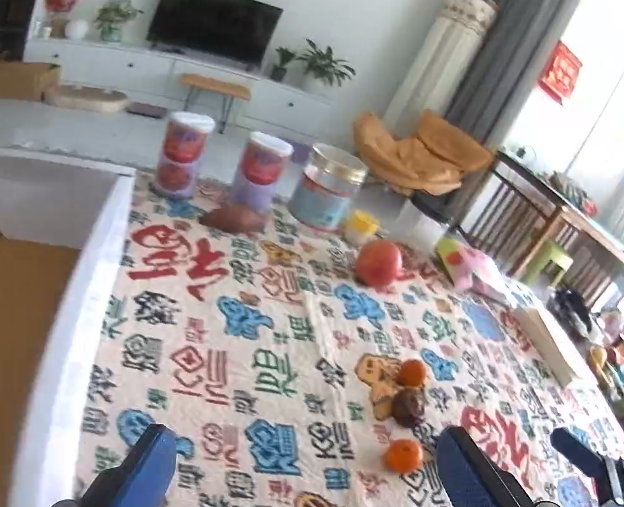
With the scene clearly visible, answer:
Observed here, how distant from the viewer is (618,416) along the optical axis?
2.259 feet

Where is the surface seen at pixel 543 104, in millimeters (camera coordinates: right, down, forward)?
(1588, -1113, 2270)

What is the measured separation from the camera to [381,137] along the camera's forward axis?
90.70 inches

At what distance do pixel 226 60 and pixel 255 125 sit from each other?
549 millimetres

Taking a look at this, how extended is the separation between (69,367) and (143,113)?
8.464ft

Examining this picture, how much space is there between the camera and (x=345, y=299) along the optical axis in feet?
1.66

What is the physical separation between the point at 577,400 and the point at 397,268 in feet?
1.45

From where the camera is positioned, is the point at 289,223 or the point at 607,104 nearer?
the point at 289,223

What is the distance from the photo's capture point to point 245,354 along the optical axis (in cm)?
36.2

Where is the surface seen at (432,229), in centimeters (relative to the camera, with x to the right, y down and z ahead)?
(20.2, -4.4, 64.1)

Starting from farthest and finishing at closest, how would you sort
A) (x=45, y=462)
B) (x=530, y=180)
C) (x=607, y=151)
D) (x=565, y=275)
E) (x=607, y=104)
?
1. (x=565, y=275)
2. (x=607, y=151)
3. (x=607, y=104)
4. (x=530, y=180)
5. (x=45, y=462)

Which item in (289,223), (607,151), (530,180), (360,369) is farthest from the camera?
(607,151)

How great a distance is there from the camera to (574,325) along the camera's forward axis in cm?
91.1

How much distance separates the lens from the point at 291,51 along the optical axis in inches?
103.73

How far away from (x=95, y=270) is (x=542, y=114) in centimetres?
290.5

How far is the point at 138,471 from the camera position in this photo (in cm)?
7.7

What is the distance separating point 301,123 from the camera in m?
2.82

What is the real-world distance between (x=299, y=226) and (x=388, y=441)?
376mm

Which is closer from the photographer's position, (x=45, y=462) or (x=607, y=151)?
(x=45, y=462)

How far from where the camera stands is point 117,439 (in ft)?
0.78

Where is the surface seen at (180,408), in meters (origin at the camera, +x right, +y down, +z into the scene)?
(-0.106, 0.121, 0.284)

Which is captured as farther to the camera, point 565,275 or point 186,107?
point 565,275

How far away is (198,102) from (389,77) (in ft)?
4.75
